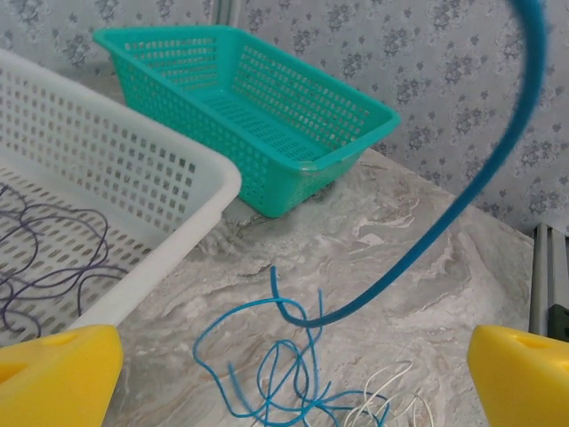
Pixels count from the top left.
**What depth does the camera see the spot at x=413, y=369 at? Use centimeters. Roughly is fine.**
~32 cm

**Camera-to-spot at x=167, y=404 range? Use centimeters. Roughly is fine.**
~24 cm

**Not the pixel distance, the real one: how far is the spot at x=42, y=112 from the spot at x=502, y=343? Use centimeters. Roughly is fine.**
~40 cm

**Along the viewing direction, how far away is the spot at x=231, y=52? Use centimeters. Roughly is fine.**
~60 cm

